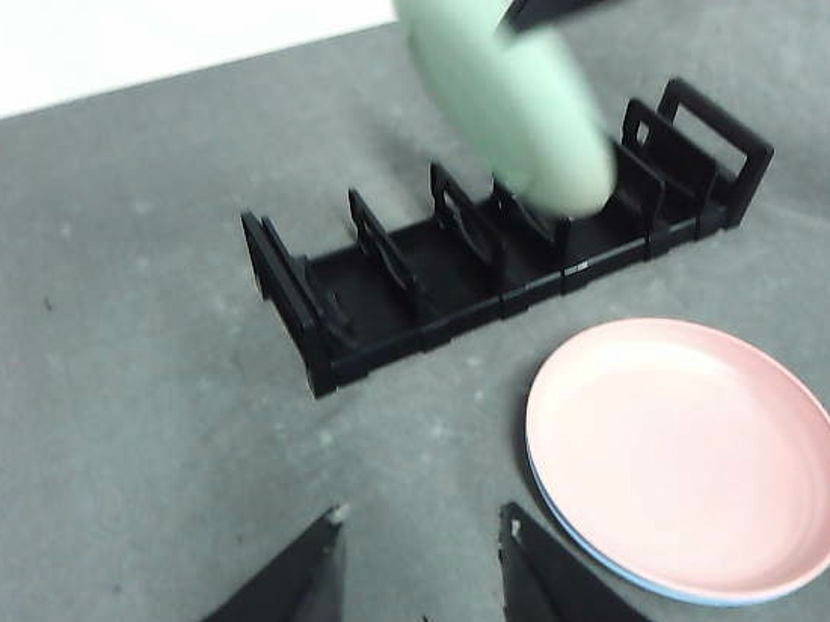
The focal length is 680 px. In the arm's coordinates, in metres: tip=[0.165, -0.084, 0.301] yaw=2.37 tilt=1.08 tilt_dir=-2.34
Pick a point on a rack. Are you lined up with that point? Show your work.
Rack: pixel (489, 255)
Where the gripper would land if lowered straight down: below the picture
Gap right in the picture ≈ 0.046 m
Gap up in the picture ≈ 0.344 m
Picture right, in the arm's axes = (cos(yaw), sin(yaw)) = (cos(2.37), sin(2.37)) = (-0.717, 0.697)
Picture up, in the arm's axes = (-sin(yaw), cos(yaw)) = (-0.697, -0.717)
Move = gap right · picture right + gap up · picture up = 0.046 · (-0.717, 0.697) + 0.344 · (-0.697, -0.717) = (-0.273, -0.215) m
New position = tip + move = (0.165, -0.084) + (-0.273, -0.215) = (-0.108, -0.299) m
Length of the move = √((-0.273)² + (-0.215)²) = 0.347 m
Lined up (within 0.02 m)? 0.347 ≥ 0.02, so no
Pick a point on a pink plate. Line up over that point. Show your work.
Pink plate: pixel (685, 453)
Where the gripper would land if lowered straight down: below the picture
Gap right in the picture ≈ 0.170 m
Gap up in the picture ≈ 0.200 m
Picture right, in the arm's axes = (cos(yaw), sin(yaw)) = (cos(2.37), sin(2.37)) = (-0.717, 0.697)
Picture up, in the arm's axes = (-sin(yaw), cos(yaw)) = (-0.697, -0.717)
Move = gap right · picture right + gap up · picture up = 0.170 · (-0.717, 0.697) + 0.200 · (-0.697, -0.717) = (-0.261, -0.025) m
New position = tip + move = (0.165, -0.084) + (-0.261, -0.025) = (-0.096, -0.109) m
Length of the move = √((-0.261)² + (-0.025)²) = 0.262 m
Lined up before the move (within 0.02 m)? 0.262 ≥ 0.02, so no
